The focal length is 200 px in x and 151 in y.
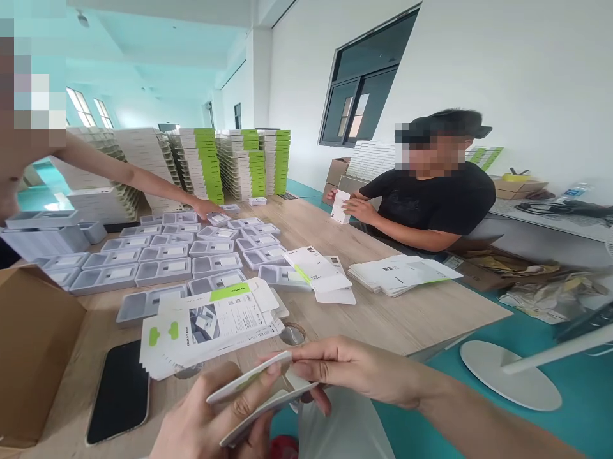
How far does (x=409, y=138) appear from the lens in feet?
2.78

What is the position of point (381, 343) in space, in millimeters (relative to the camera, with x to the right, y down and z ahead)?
(135, 292, 435)

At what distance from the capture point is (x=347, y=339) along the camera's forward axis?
0.24 metres

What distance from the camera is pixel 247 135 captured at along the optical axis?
37.48 inches

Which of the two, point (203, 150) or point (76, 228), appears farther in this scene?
point (203, 150)

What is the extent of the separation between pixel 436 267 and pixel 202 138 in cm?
104.4

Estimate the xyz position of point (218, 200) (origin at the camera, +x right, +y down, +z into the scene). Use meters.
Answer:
(-0.469, -0.204, 0.967)

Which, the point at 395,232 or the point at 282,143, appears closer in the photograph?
the point at 395,232

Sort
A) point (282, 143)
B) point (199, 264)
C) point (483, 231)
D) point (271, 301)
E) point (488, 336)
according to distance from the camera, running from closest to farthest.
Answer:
1. point (271, 301)
2. point (199, 264)
3. point (282, 143)
4. point (488, 336)
5. point (483, 231)

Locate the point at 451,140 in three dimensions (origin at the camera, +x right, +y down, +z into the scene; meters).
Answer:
(0.473, -0.408, 0.812)

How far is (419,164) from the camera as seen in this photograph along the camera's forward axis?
0.86 m

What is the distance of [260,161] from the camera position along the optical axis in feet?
3.28

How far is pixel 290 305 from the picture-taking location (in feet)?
1.57

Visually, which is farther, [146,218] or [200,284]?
[146,218]

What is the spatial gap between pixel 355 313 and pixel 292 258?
0.22 metres

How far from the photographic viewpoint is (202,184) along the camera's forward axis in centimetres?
88.2

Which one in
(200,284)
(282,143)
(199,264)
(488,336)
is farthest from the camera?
(488,336)

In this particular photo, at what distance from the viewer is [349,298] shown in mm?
498

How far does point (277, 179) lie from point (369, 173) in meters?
1.31

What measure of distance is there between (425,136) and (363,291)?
2.509 feet

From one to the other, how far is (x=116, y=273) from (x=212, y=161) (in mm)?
714

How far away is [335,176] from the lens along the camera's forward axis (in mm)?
2587

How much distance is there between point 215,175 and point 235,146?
0.24 meters
